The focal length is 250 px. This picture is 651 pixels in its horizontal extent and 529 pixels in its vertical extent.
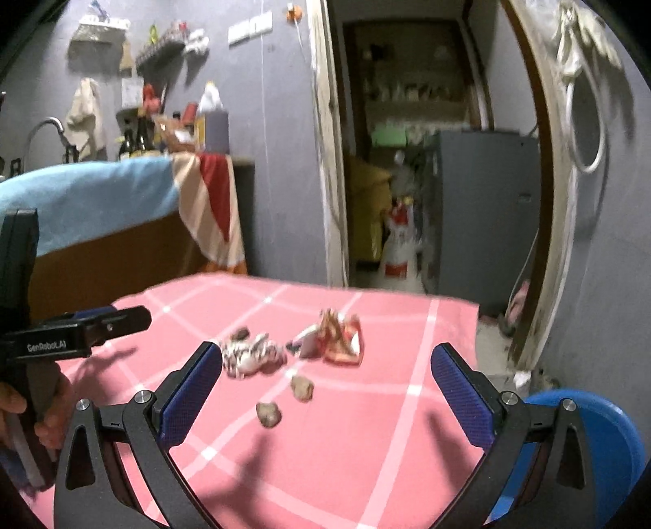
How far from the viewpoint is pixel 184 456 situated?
11.1cm

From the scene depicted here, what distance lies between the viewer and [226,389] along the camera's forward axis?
0.595 feet

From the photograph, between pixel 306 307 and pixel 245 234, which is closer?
pixel 306 307

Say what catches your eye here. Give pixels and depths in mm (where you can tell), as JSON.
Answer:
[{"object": "blue round container", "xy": [601, 439]}, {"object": "grey cabinet", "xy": [483, 203], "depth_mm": 830}, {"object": "pink checked tablecloth", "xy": [407, 407], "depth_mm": 139}, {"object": "crumpled white patterned wrapper", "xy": [252, 356], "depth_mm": 199}]

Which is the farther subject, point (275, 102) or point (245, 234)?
point (245, 234)

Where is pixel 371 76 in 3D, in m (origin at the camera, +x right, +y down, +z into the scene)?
(0.367, -1.492, 1.458)

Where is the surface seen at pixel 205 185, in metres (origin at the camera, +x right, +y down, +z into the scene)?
(-0.263, -0.192, 0.492)

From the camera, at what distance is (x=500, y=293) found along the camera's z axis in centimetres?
92.8

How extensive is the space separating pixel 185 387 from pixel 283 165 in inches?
27.07

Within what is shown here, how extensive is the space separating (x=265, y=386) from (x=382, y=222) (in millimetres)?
1487

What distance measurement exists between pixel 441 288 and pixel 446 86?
154.4 cm

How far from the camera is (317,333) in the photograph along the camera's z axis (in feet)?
0.68

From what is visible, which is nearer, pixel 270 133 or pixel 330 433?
pixel 330 433

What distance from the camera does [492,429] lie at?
51 millimetres

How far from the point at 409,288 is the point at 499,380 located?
2.703ft

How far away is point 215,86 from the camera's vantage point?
618 millimetres

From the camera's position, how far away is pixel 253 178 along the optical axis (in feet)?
2.30

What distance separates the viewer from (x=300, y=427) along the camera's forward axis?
14.4 centimetres
